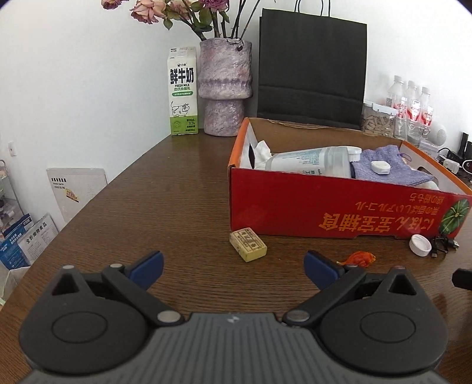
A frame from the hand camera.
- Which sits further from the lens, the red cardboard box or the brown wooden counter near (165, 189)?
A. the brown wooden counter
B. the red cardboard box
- A
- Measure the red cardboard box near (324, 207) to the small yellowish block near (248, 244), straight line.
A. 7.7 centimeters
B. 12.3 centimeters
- A
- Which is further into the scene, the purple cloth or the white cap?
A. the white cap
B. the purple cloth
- B
